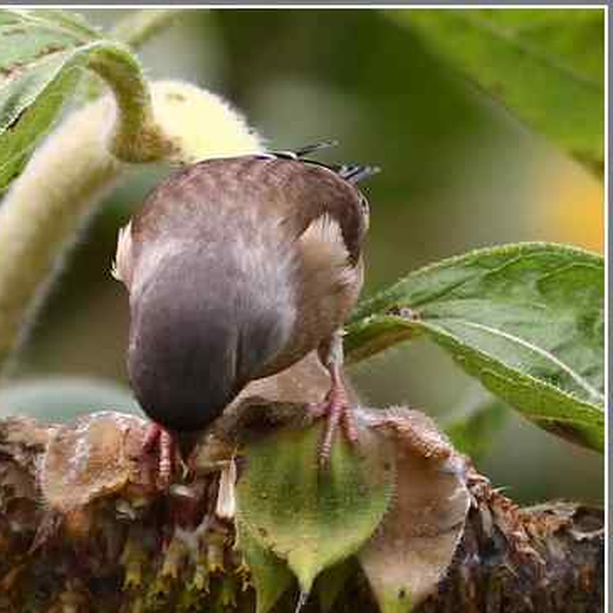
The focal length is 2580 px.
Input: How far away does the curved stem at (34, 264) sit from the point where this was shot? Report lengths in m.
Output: 0.727 m.
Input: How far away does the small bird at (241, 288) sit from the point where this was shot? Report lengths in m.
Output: 0.668 m.
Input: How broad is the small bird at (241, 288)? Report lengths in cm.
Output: 6.3 cm.
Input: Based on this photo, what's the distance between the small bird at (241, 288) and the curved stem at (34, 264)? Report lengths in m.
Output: 0.080 m.
